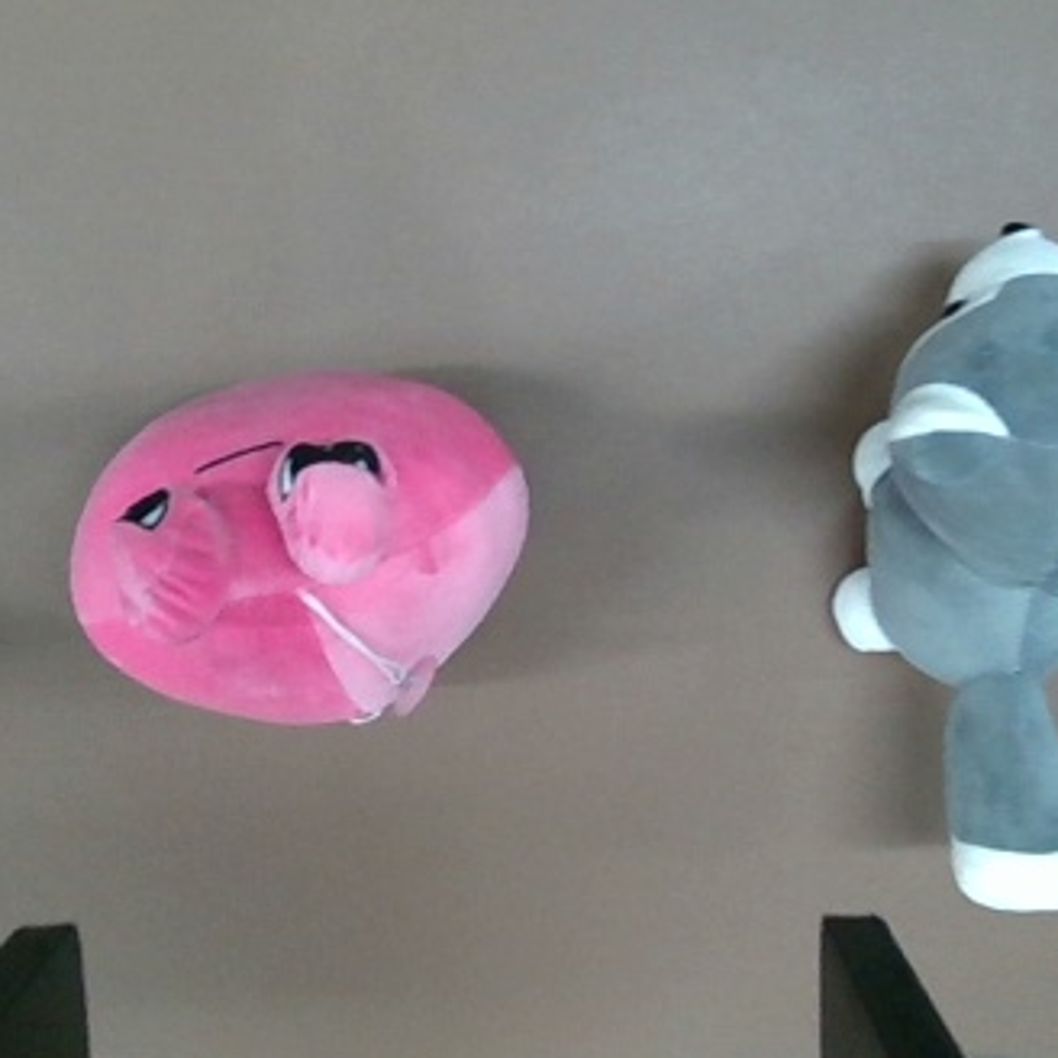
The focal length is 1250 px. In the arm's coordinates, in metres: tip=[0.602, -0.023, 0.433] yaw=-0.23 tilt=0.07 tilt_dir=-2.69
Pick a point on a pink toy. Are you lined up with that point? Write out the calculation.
Pink toy: at (304, 549)
Where the gripper would land: (555, 469)
Gap right in the picture ≈ -0.077 m
Gap up in the picture ≈ 0.000 m
Picture right, in the arm's axes = (cos(yaw), sin(yaw)) = (cos(-0.23), sin(-0.23)) = (0.974, -0.228)
Picture up, in the arm's axes = (-sin(yaw), cos(yaw)) = (0.228, 0.974)
Move = gap right × picture right + gap up × picture up = -0.077 × (0.974, -0.228) + 0.000 × (0.228, 0.974) = (-0.075, 0.018) m
Target = tip + move = (0.602, -0.023) + (-0.075, 0.018) = (0.527, -0.005) m
Length of the move = √((-0.075)² + 0.018²) = 0.077 m
Lined up (within 0.02 m)? 0.077 ≥ 0.02, so no
